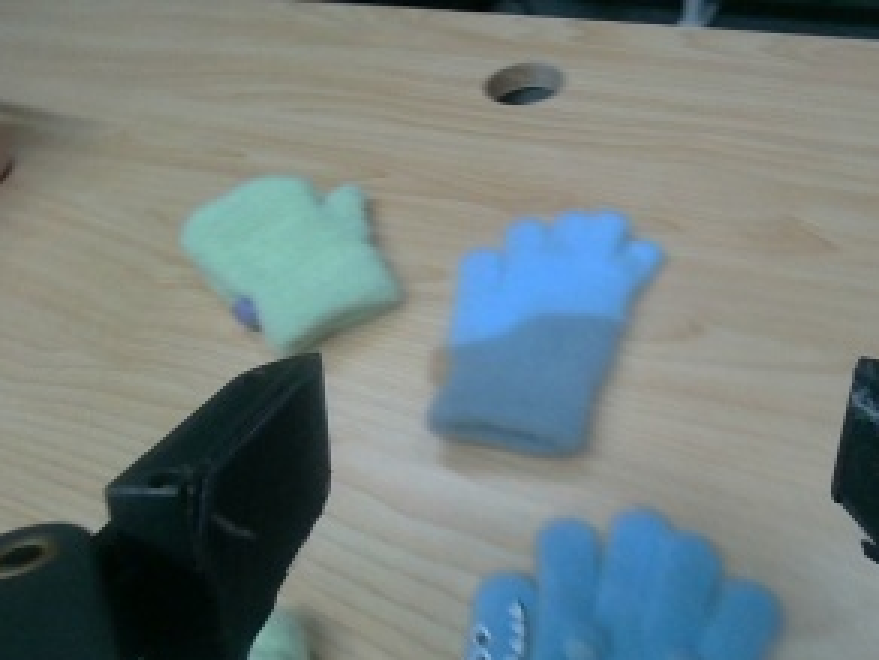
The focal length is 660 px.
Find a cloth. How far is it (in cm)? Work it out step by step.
Location: (275, 242)
Edge pixels: (219, 294), (365, 221)
Apparent span = √((365 − 219)² + (294 − 221)²) = 163 px
Actual span ≈ 7.5 cm
Depth = focal length × actual span ÷ apparent span = 660 × 7.5 ÷ 163 = 30.4 cm
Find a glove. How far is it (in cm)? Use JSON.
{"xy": [546, 293], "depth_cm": 27.8}
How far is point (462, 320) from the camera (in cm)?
27.9
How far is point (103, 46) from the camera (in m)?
0.503
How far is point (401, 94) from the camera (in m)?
0.412
